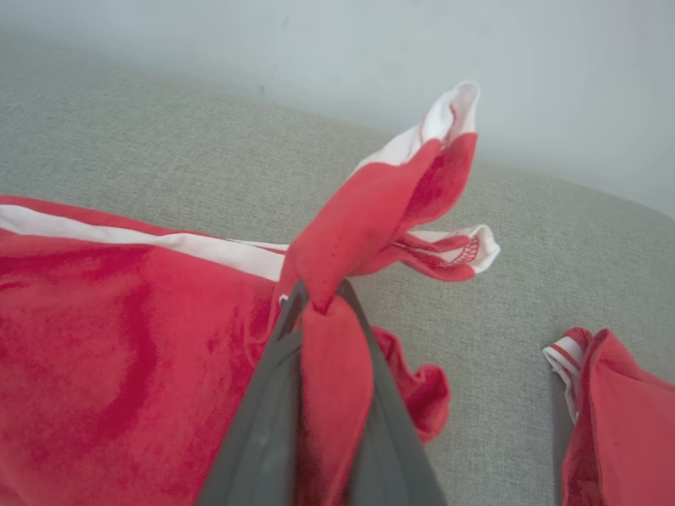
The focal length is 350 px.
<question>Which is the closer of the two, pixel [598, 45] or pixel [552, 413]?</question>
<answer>pixel [552, 413]</answer>
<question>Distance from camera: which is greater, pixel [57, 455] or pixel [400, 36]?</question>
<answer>pixel [400, 36]</answer>
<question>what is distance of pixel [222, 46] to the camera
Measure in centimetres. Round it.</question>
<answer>44 centimeters</answer>
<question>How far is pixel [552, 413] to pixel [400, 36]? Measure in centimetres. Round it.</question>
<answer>39 centimeters</answer>
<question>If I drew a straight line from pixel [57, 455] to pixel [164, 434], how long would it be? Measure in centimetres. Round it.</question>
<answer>4 centimeters</answer>
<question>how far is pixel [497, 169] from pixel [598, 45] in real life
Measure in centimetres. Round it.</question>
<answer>18 centimeters</answer>
